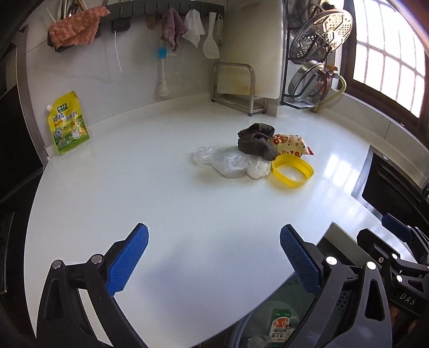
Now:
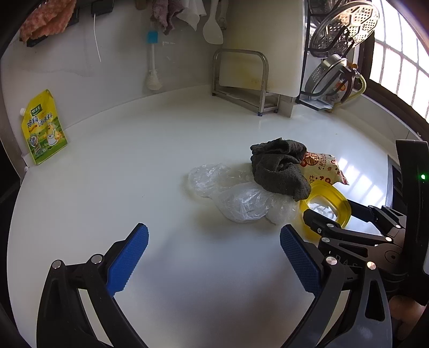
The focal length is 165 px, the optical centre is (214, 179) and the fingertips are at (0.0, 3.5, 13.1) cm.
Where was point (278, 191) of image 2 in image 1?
[253, 153]
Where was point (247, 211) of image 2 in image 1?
[233, 165]
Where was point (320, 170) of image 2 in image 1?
[289, 146]
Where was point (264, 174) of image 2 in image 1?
[243, 143]
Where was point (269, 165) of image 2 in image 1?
[247, 139]
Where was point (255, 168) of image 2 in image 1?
[239, 142]
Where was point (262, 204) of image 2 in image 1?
[242, 161]
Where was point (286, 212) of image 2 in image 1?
[260, 168]
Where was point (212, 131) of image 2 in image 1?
[211, 126]
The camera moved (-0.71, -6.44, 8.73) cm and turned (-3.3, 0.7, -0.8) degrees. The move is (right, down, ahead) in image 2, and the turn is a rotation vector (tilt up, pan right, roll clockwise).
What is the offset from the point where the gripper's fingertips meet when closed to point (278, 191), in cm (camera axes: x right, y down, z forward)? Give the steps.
In image 1: (253, 153)
Lens distortion: small
Corrected for the turn = (253, 153) rotated by (3.3, -0.7, 0.8) degrees = (252, 144)
Disparity in y = 144 - 191 = -47 px
Pixels from centre = 144 - 179 = -35 px
Depth = (focal length * move down - pixels from centre * move ahead) / disparity = (165 * (-6.44) - (-35) * 8.73) / (-47) = (-1062.6 - (-305.55)) / (-47) = -757.05 / (-47) = 16.1 cm
Right of the camera ~ 6.6 cm
Down from the camera ~ 1.2 cm
From the fingertips = (right, down, depth) - fingertips = (6.6, 1.2, 16.1) - (0.0, 3.5, 13.1) = (6.6, -2.3, 3.0) cm
Between the fingers? no
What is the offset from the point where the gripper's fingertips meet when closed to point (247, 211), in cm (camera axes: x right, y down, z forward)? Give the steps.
In image 1: (233, 165)
Lens distortion: small
Corrected for the turn = (233, 165) rotated by (3.3, -0.7, 0.8) degrees = (231, 156)
Disparity in y = 156 - 211 = -55 px
Pixels from centre = 156 - 179 = -23 px
Depth = (focal length * move down - pixels from centre * move ahead) / disparity = (165 * (-6.44) - (-23) * 8.73) / (-55) = (-1062.6 - (-200.79)) / (-55) = -861.81 / (-55) = 15.7 cm
Right of the camera ~ 3.2 cm
Down from the camera ~ 3.2 cm
From the fingertips = (right, down, depth) - fingertips = (3.2, 3.2, 15.7) - (0.0, 3.5, 13.1) = (3.2, -0.3, 2.6) cm
Between the fingers? no
